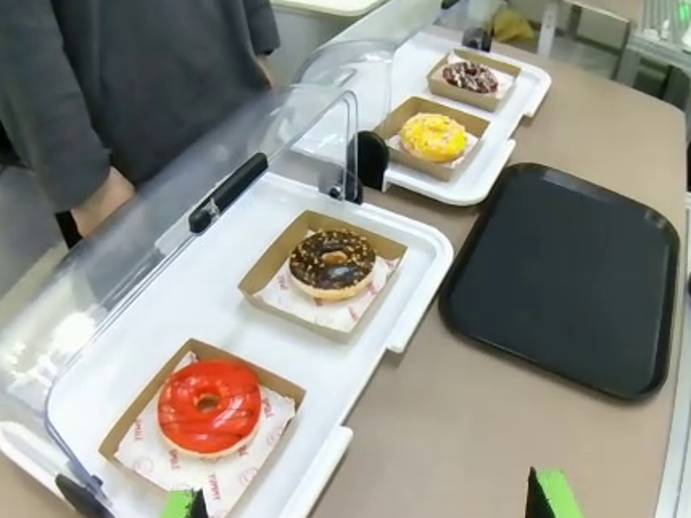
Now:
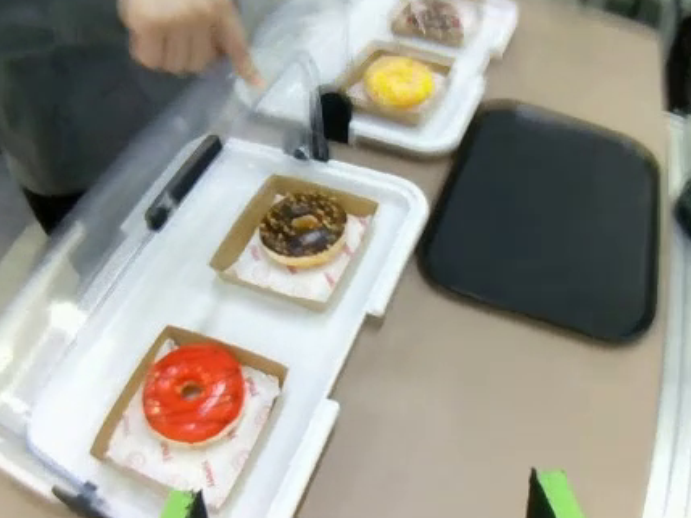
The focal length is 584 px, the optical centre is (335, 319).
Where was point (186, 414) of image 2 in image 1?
[200, 423]
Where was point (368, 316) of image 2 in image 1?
[387, 351]
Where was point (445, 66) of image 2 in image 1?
[479, 127]
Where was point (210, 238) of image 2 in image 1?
[240, 263]
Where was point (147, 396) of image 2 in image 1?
[163, 403]
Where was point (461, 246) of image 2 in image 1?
[482, 296]
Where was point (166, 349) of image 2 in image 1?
[187, 361]
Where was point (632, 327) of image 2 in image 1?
[643, 386]
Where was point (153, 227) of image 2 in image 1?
[194, 232]
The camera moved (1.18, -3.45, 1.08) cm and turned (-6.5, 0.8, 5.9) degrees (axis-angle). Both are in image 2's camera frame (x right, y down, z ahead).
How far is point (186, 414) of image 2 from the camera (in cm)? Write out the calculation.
Match in image 1: (200, 423)
Lens distortion: small
Corrected for the turn = (200, 423) rotated by (6.5, -0.8, -5.9) degrees = (201, 370)
Disparity in y = 370 - 414 = -44 px
Pixels from centre = 370 - 319 = 51 px
Depth = (focal length * move down - pixels from centre * move ahead) / disparity = (584 * (-3.45) - 51 * 1.08) / (-44) = (-2014.8 - 55.08) / (-44) = -2069.88 / (-44) = 47.0 cm
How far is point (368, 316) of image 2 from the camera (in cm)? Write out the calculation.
Match in image 1: (387, 351)
Lens distortion: small
Corrected for the turn = (387, 351) rotated by (6.5, -0.8, -5.9) degrees = (378, 280)
Disparity in y = 280 - 316 = -36 px
Pixels from centre = 280 - 319 = -39 px
Depth = (focal length * move down - pixels from centre * move ahead) / disparity = (584 * (-3.45) - (-39) * 1.08) / (-36) = (-2014.8 - (-42.12)) / (-36) = -1972.68 / (-36) = 54.8 cm
